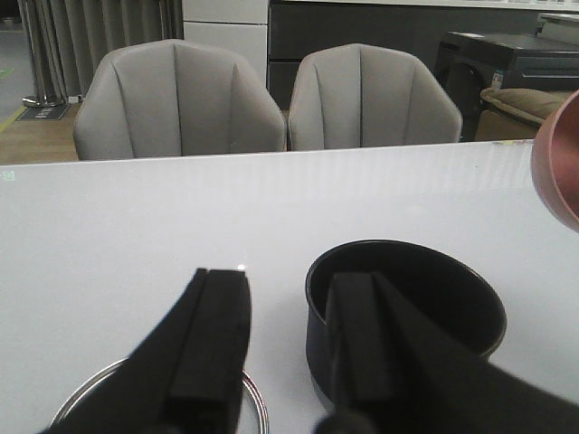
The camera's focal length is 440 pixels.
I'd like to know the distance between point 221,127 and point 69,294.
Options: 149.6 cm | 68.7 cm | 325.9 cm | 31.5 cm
68.7 cm

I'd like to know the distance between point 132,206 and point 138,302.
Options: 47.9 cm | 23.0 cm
23.0 cm

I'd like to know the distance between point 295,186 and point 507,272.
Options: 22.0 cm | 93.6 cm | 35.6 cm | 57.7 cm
35.6 cm

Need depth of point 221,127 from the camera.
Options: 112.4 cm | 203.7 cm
112.4 cm

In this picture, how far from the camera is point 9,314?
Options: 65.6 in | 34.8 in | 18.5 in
18.5 in

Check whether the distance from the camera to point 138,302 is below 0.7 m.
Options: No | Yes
Yes

